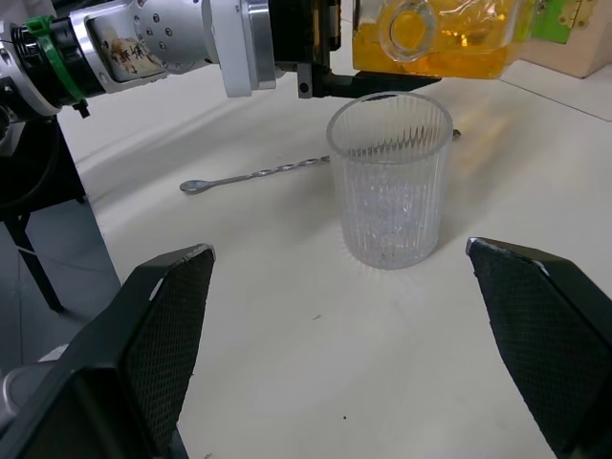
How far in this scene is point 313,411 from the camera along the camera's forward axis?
0.665ft

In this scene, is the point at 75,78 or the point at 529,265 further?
the point at 75,78

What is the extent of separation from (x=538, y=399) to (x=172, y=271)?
79mm

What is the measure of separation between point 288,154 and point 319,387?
0.21 m

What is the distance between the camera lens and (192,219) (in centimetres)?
31.5

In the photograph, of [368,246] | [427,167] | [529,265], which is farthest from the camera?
[368,246]

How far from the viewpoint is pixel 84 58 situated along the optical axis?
0.850 ft

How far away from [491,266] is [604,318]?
3.1 cm

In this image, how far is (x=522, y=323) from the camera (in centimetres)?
8.0

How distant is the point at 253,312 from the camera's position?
0.817 ft

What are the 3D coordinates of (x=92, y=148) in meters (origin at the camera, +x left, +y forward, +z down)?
(0.239, 0.415, -0.086)

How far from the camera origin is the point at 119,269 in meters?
0.29

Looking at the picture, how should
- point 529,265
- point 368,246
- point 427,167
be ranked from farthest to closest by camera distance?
point 368,246, point 427,167, point 529,265

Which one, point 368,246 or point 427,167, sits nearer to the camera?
point 427,167

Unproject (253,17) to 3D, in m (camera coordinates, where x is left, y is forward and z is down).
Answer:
(0.028, 0.198, -0.111)

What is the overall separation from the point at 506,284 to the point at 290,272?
0.19 metres

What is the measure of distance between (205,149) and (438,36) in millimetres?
252

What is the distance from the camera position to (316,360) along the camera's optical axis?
221 millimetres

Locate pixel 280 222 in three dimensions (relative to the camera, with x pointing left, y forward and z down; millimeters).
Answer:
(20, 298, -3)

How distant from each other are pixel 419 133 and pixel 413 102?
18mm

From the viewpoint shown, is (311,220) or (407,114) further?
(311,220)

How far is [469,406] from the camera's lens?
7.53 inches

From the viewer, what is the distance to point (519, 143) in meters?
0.31
